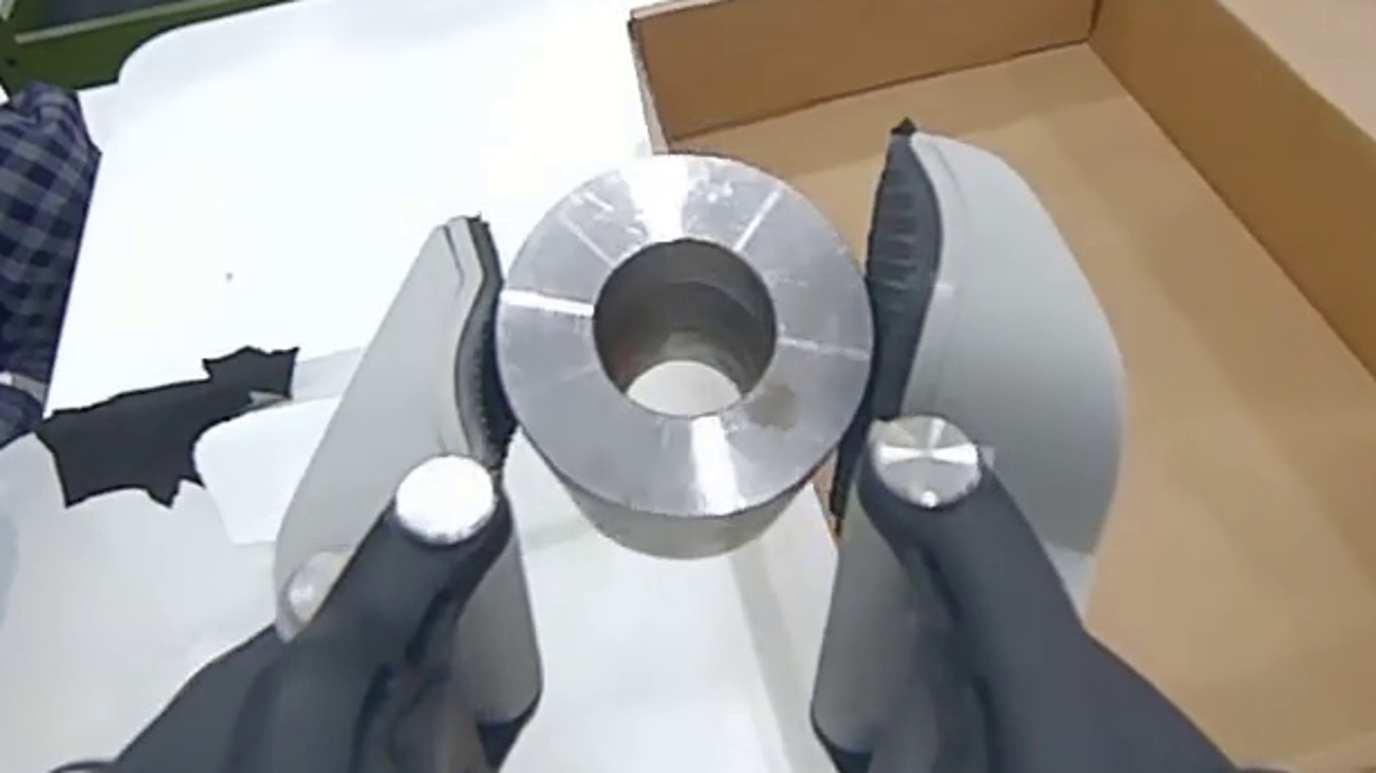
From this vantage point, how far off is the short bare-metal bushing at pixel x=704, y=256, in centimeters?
11.7 cm.
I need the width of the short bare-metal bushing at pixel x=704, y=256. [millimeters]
About 39 mm, judging by the image.
